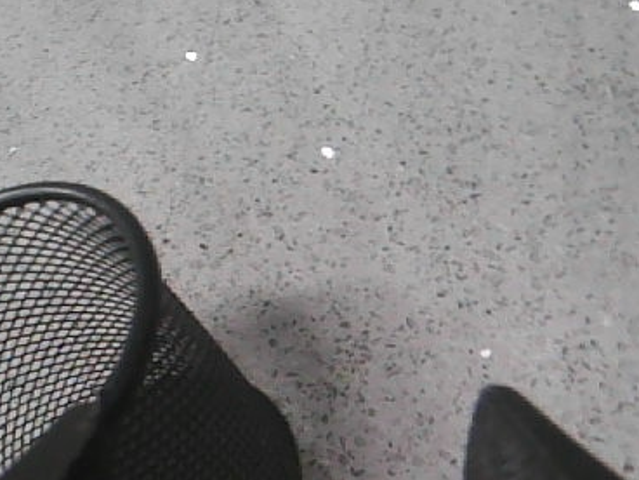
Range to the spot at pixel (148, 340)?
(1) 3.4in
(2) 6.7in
(2) 6.7in
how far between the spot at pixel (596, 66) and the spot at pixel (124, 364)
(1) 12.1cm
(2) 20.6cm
(2) 20.6cm
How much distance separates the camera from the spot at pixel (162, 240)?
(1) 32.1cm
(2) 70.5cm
(1) 32.1cm
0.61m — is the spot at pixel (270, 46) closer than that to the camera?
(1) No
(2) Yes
(2) Yes
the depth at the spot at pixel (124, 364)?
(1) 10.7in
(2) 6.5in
(2) 6.5in
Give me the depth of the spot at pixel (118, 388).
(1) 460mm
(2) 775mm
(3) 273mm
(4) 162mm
(4) 162mm
